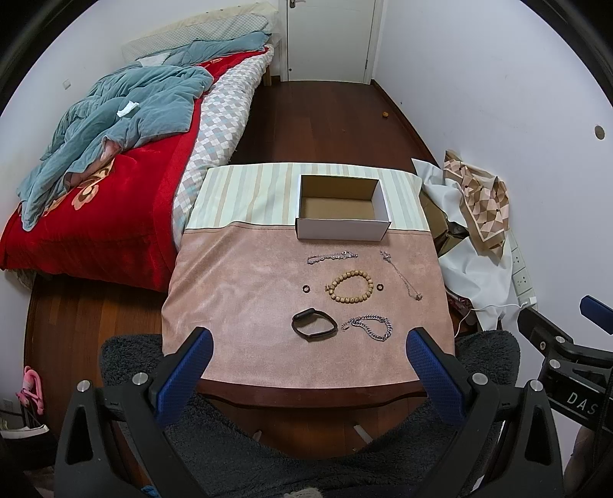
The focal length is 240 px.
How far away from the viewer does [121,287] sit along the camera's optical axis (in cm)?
86.7

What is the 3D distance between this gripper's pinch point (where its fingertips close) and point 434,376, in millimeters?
75

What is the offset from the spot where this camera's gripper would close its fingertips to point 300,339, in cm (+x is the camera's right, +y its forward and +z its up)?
(-1.3, 26.4, -10.4)

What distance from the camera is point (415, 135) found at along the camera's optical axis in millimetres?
1393

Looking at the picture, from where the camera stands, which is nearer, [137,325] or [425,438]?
[425,438]

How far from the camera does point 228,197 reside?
540mm

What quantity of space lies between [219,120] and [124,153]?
1.234 ft

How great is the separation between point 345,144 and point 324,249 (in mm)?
1157

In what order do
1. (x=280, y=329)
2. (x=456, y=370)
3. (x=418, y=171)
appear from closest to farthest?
(x=456, y=370) → (x=280, y=329) → (x=418, y=171)

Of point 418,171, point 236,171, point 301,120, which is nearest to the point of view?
point 236,171

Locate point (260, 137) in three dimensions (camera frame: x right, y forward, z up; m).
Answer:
(-0.317, 1.382, 0.807)

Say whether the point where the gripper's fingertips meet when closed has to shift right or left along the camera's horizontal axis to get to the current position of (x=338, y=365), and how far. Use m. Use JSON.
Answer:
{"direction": "right", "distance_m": 0.053}

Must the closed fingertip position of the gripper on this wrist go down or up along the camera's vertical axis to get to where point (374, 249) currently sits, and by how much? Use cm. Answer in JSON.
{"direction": "up", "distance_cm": 5.6}

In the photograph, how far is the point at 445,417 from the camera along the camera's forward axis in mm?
65

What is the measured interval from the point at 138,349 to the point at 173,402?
380 mm

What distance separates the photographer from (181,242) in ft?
1.58

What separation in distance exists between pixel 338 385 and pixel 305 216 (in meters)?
0.35

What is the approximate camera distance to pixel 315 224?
0.44m

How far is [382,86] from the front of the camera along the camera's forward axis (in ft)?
5.72

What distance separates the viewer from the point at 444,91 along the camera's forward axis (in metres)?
0.92

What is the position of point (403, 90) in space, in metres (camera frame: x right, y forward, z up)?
(0.759, 1.409, 1.351)

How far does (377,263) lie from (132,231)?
0.60 m

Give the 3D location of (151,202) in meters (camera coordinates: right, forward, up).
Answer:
(-0.376, 0.463, 0.139)

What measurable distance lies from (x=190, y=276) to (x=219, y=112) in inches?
25.68

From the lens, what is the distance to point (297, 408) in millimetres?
340

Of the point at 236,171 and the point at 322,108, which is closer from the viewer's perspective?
the point at 236,171
